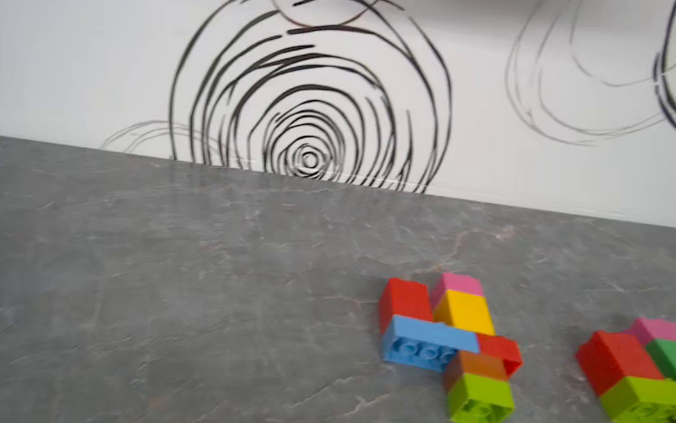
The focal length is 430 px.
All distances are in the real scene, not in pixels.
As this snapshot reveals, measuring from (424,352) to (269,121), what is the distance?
11.03 inches

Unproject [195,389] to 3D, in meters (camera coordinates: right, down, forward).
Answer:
(-0.102, 0.120, 0.286)

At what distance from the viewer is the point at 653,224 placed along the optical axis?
61.9 cm

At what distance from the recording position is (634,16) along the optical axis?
0.479 meters

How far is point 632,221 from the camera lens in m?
0.609

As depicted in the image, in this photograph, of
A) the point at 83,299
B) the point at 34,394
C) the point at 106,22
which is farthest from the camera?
the point at 106,22

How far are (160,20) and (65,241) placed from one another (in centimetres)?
22.5

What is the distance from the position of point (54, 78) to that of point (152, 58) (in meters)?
0.113

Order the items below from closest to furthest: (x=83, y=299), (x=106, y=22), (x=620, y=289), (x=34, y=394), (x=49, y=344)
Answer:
(x=34, y=394), (x=49, y=344), (x=83, y=299), (x=106, y=22), (x=620, y=289)

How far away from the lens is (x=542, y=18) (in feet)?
1.540

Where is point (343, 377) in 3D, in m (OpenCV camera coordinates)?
(0.002, 0.120, 0.331)

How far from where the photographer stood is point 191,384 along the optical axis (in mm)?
288

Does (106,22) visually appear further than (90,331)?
Yes

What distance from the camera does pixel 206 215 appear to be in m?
0.424

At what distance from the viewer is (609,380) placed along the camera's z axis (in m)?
0.379

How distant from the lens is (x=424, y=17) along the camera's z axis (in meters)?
0.454

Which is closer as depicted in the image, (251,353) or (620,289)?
(251,353)

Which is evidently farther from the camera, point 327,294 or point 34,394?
point 327,294

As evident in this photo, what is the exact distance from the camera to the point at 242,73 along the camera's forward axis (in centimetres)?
45.7

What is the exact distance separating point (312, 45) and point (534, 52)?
21.7 centimetres

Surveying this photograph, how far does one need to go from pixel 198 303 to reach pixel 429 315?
0.616 feet

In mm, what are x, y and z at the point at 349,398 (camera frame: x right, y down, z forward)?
(6, 131, 319)

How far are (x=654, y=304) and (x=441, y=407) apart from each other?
282mm
